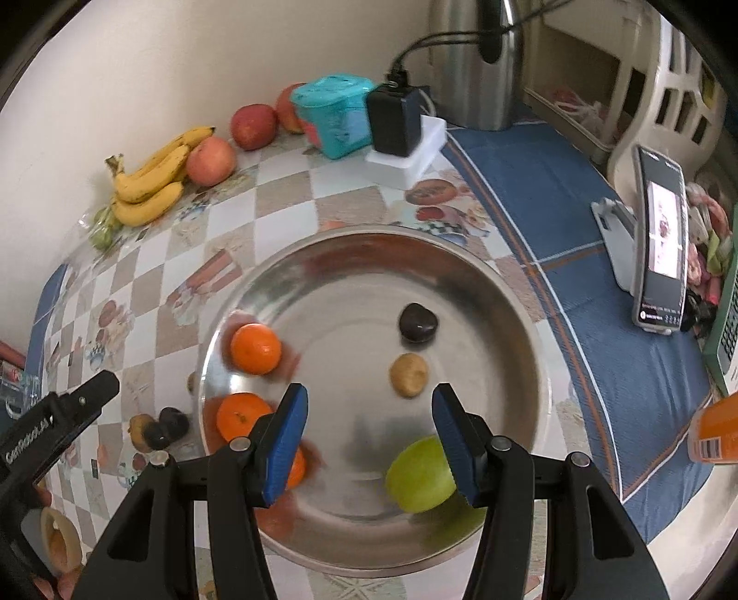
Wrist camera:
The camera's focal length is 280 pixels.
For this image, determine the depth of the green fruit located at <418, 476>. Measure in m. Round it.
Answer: The green fruit located at <418, 476> sits about 0.13 m away.
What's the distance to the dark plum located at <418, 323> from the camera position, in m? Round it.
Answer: The camera is 0.18 m from the dark plum located at <418, 323>.
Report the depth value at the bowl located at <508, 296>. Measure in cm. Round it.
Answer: Estimated at 17 cm.
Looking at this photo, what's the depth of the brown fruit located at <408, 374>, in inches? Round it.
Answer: About 7 in from the camera.
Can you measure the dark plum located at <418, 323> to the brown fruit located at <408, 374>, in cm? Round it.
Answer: Close to 4 cm.
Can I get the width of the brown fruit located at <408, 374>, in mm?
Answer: Somewhere near 25 mm.
